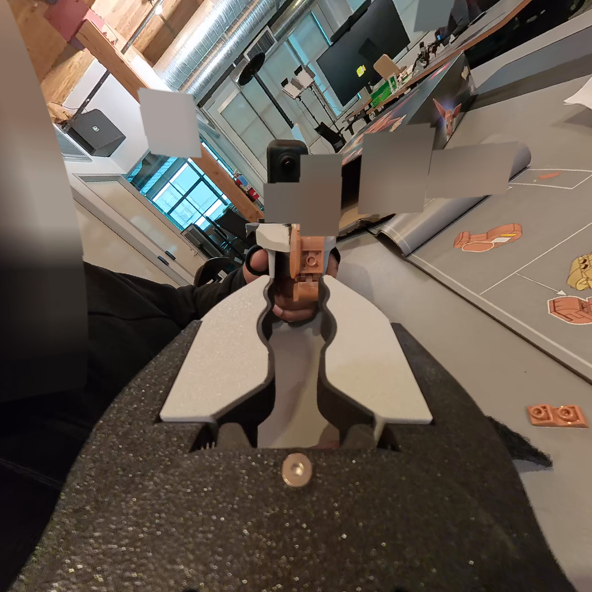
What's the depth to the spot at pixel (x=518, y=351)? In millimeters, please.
136 mm
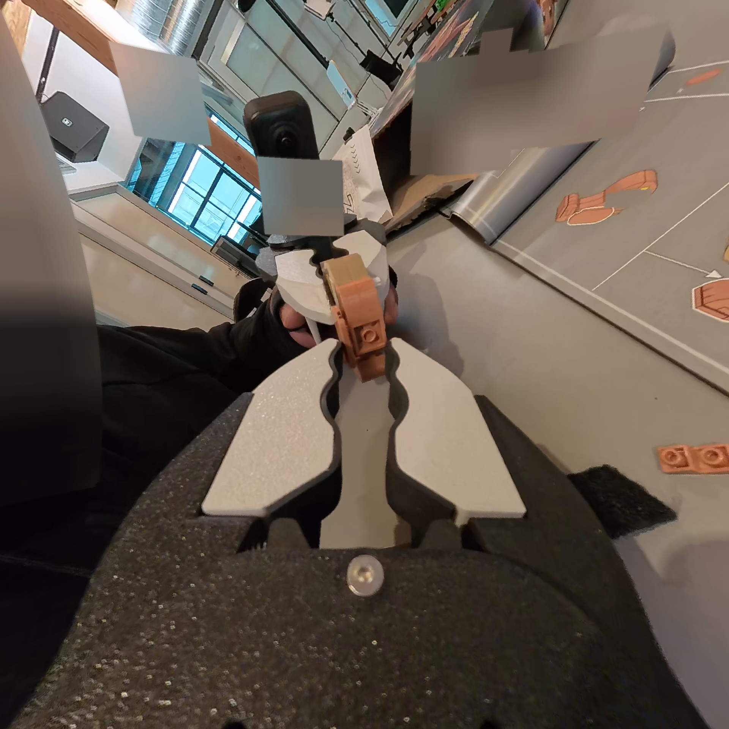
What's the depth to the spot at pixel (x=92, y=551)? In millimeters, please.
208 mm
